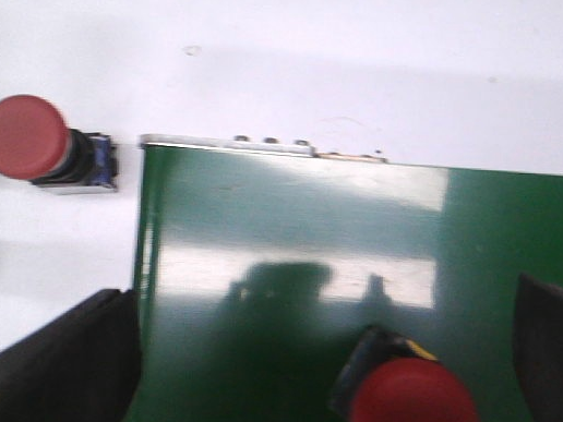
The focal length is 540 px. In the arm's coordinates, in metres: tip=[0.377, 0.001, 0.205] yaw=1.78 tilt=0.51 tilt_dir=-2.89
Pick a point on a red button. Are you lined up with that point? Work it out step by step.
Red button: at (24, 134)
Where the gripper would land: (321, 316)
Gap right in the picture ≈ -0.130 m
Gap up in the picture ≈ 0.075 m
Picture right, in the arm's axes = (cos(yaw), sin(yaw)) = (cos(1.78), sin(1.78)) = (-0.208, 0.978)
Picture up, in the arm's axes = (-sin(yaw), cos(yaw)) = (-0.978, -0.208)
Move = gap right × picture right + gap up × picture up = -0.130 × (-0.208, 0.978) + 0.075 × (-0.978, -0.208) = (-0.046, -0.143) m
Target = tip + move = (0.377, 0.001) + (-0.046, -0.143) = (0.331, -0.142) m
Length of the move = √((-0.046)² + (-0.143)²) = 0.150 m
Lined up (within 0.02 m)? 0.150 ≥ 0.02, so no
